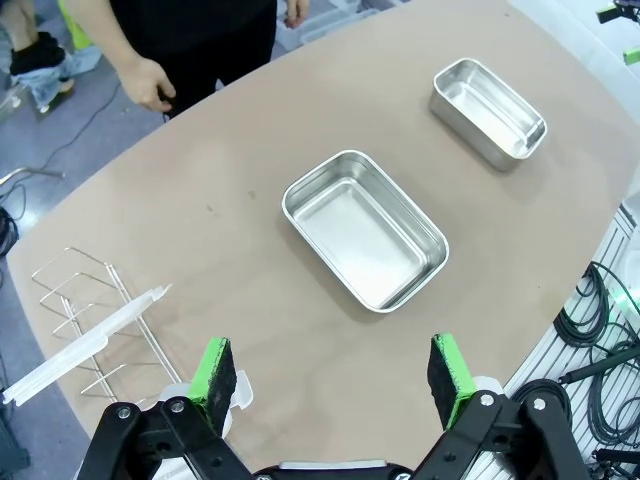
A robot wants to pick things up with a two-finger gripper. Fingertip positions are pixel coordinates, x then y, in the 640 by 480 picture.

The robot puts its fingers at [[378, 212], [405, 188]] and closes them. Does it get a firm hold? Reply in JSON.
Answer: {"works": true}

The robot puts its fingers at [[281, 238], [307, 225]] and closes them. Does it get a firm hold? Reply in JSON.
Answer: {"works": true}

